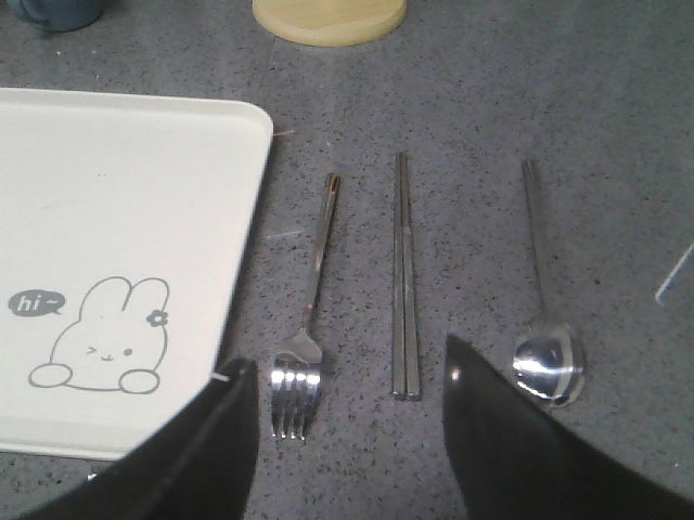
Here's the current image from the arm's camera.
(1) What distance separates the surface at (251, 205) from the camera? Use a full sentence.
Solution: The distance from the camera to the surface at (251, 205) comes out to 0.340 m.
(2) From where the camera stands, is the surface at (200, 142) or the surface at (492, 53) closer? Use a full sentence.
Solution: Looking at the surface at (200, 142) and the surface at (492, 53), what sits nearer the lens is the surface at (200, 142).
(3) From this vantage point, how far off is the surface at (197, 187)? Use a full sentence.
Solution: From the look of it, the surface at (197, 187) is 0.364 m from the camera.
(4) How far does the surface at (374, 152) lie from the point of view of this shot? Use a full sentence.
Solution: The picture puts the surface at (374, 152) at a depth of 0.391 m.
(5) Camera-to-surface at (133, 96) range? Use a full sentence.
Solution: From where the picture was taken, the surface at (133, 96) is about 0.410 m away.
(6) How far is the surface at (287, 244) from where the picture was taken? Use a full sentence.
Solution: The depth of the surface at (287, 244) is 0.336 m.
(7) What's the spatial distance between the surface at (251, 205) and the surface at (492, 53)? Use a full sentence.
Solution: Measured point to point, the surface at (251, 205) and the surface at (492, 53) are 0.273 m apart.
